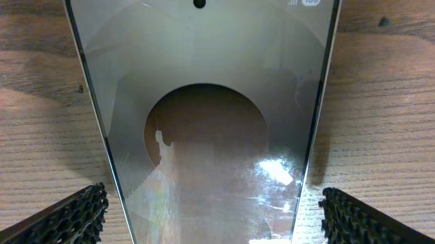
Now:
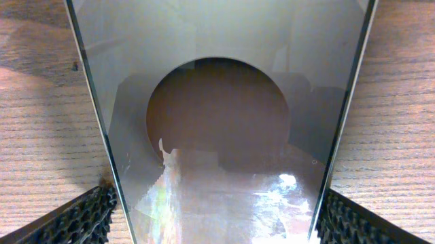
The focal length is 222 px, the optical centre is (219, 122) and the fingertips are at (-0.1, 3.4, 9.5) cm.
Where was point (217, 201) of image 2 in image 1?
[209, 204]
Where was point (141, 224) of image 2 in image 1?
[139, 226]
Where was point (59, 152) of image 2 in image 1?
[66, 163]
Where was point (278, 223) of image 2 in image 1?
[263, 223]
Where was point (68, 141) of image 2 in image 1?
[74, 154]
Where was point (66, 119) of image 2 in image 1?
[72, 135]
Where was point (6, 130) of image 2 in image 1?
[18, 145]
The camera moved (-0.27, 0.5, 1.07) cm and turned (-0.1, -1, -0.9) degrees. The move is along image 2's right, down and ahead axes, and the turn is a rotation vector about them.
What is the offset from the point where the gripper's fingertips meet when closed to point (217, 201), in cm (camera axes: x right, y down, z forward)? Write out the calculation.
Match in image 1: (209, 204)
Lens distortion: small
Without the rotation = (209, 204) rotated by (0.1, 1, 0.9) degrees = (212, 203)
Disparity in x = 212 − 217 = -5 px, too small to triangulate
Depth ≈ 8.6 cm
Right of the camera = (x − centre x) × depth / focal length = (217 − 219) × 8.6 / 222 = -0.1 cm
Down from the camera = (y − centre y) × depth / focal length = (201 − 122) × 8.6 / 222 = 3.1 cm
Offset = (right, down, depth) − fingertips = (-0.1, 3.1, 8.6) − (-0.1, 3.4, 9.5) = (0.0, -0.3, -0.9) cm
Between the fingers? yes
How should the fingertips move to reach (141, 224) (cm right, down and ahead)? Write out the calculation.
Match in image 1: (139, 226)
Lens distortion: small
Without the rotation = (139, 226) rotated by (0.1, 1, 0.9) degrees = (142, 224)
Disparity in x = 142 − 141 = 1 px, too small to triangulate
Depth ≈ 9.4 cm
Right of the camera = (x − centre x) × depth / focal length = (141 − 219) × 9.4 / 222 = -3.3 cm
Down from the camera = (y − centre y) × depth / focal length = (224 − 122) × 9.4 / 222 = 4.3 cm
Offset = (right, down, depth) − fingertips = (-3.3, 4.3, 9.4) − (-0.1, 3.4, 9.5) = (-3.2, 0.9, -0.1) cm
Between the fingers? maybe
